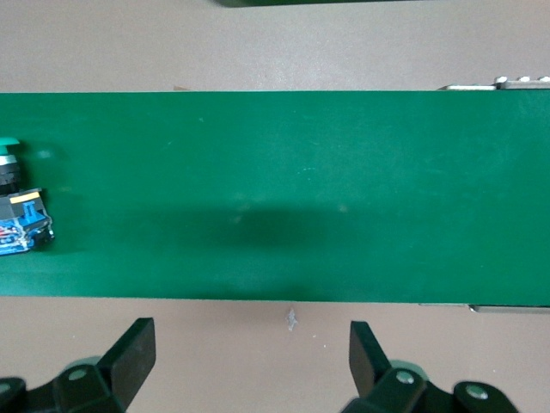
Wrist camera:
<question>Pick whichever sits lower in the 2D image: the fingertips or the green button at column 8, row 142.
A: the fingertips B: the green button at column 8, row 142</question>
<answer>A</answer>
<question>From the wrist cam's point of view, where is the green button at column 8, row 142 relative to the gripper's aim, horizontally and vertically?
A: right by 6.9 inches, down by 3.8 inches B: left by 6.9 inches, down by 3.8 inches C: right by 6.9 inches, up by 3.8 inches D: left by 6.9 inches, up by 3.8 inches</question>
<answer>D</answer>
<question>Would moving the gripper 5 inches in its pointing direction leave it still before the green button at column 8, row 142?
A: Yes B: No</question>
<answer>B</answer>
